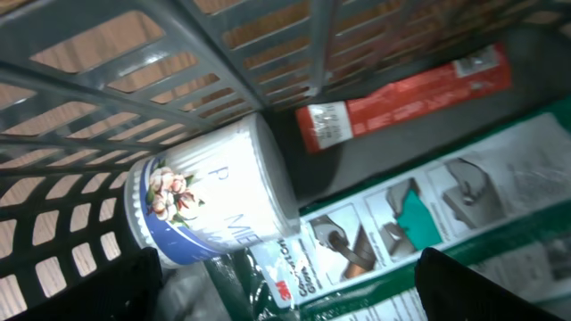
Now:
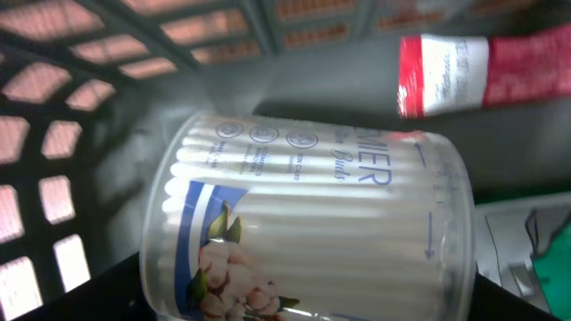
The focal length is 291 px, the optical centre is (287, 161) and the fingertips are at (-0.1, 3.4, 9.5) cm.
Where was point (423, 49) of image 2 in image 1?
[310, 113]
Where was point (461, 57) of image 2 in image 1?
[332, 113]
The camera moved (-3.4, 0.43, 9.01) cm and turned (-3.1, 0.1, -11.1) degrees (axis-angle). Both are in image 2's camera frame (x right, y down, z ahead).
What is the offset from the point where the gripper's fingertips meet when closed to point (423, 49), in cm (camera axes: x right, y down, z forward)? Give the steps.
Same point in image 1: (310, 113)
Lens distortion: small
With the camera's turn undone = (310, 113) rotated by (3.1, -0.1, 11.1) degrees = (320, 102)
Shift in x = 320 - 423 = -103 px
Pixels from centre = 320 - 287 = 33 px
Depth = (focal length * move right - pixels from centre * move ahead) / shift = (291 * (-3.4) - 33 * 9.01) / (-103) = (-989.4 - 297.33) / (-103) = -1286.73 / (-103) = 12.5 cm
Right of the camera = (x - centre x) * depth / focal length = (423 - 287) * 12.5 / 291 = 5.8 cm
Down from the camera = (y - centre y) * depth / focal length = (49 - 161) * 12.5 / 291 = -4.8 cm
From the fingertips = (right, down, depth) - fingertips = (5.8, -4.8, 12.5) - (-0.1, 3.4, 9.5) = (5.9, -8.2, 3.0) cm
Between the fingers? no
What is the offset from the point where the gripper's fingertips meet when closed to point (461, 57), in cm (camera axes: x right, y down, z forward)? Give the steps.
Same point in image 1: (332, 113)
Lens distortion: small
With the camera's turn undone = (332, 113) rotated by (3.1, -0.1, 11.1) degrees = (342, 106)
Shift in x = 342 - 461 = -119 px
Pixels from centre = 342 - 287 = 55 px
Depth = (focal length * move right - pixels from centre * move ahead) / shift = (291 * (-3.4) - 55 * 9.01) / (-119) = (-989.4 - 495.55) / (-119) = -1484.95 / (-119) = 12.5 cm
Right of the camera = (x - centre x) * depth / focal length = (461 - 287) * 12.5 / 291 = 7.5 cm
Down from the camera = (y - centre y) * depth / focal length = (57 - 161) * 12.5 / 291 = -4.5 cm
From the fingertips = (right, down, depth) - fingertips = (7.5, -4.5, 12.5) - (-0.1, 3.4, 9.5) = (7.6, -7.9, 3.0) cm
Between the fingers? no
